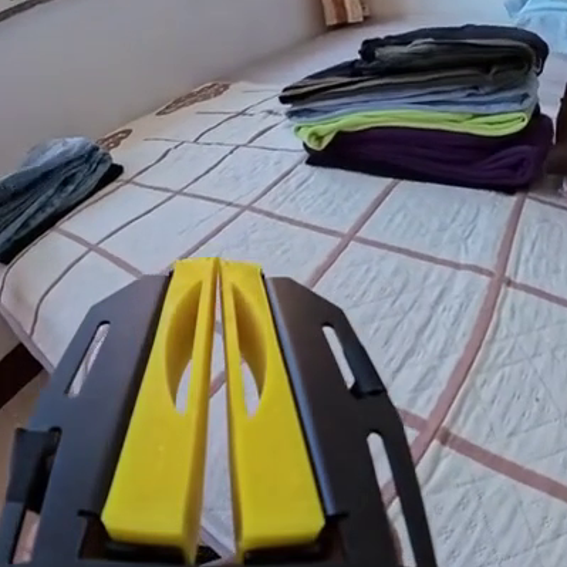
Query: Less than 60 inches from the camera: is that where pixel (387, 24) is?
Result: no
Query: In this photo, does pixel (178, 492) lie less than 1.2 inches from the point the shot was taken from?
Result: no
Query: Is pixel (130, 553) or pixel (226, 105) the nearer one?
Result: pixel (130, 553)
Query: What's the extra depth of pixel (286, 127) beyond pixel (499, 47)?
Result: 19.2 inches
Query: Next, the distance between pixel (226, 105) and pixel (130, 553).
Result: 53.6 inches
